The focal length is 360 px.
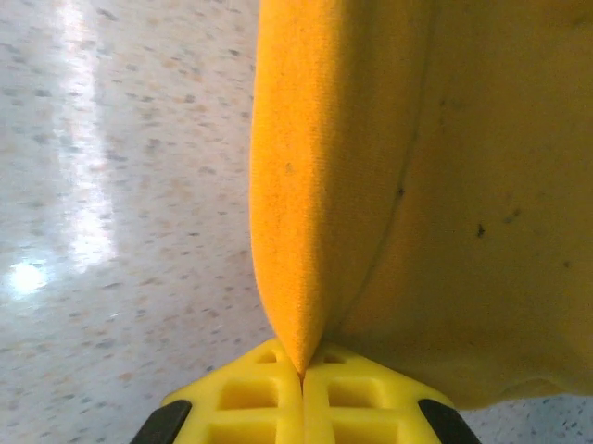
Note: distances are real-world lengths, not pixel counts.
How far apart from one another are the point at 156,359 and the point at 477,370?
132mm

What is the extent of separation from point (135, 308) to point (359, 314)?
87 millimetres

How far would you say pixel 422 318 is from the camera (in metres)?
0.141

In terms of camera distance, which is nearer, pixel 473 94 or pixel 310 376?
pixel 310 376

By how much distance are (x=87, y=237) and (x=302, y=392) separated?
10.7 centimetres

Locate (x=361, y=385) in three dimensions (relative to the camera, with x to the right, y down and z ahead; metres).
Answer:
(0.012, 0.031, 0.071)

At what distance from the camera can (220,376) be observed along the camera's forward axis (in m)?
0.071

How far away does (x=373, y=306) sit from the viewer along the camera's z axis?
0.424 ft

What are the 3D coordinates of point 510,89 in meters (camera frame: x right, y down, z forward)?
(0.079, -0.051, 0.133)

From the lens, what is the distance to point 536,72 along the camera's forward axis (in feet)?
0.433

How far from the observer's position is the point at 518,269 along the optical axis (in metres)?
0.148

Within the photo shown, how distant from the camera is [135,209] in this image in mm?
133

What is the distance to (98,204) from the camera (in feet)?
0.431

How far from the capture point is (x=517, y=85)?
13.3 centimetres

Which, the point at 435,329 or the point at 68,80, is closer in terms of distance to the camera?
the point at 68,80

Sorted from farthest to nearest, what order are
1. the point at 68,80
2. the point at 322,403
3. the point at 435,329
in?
the point at 435,329 → the point at 68,80 → the point at 322,403

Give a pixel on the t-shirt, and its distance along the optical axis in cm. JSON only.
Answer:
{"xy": [417, 166], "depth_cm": 12.8}

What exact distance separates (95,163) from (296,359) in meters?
0.101
